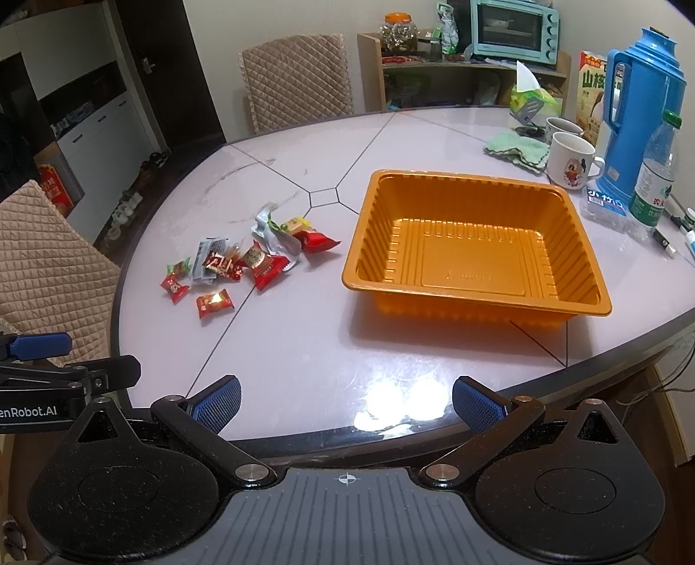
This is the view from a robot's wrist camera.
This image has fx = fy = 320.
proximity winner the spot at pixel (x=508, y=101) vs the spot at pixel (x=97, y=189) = spot at pixel (x=508, y=101)
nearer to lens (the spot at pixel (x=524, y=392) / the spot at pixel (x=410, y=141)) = spot at pixel (x=524, y=392)
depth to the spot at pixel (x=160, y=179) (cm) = 236.4
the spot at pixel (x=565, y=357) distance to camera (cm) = 29.1
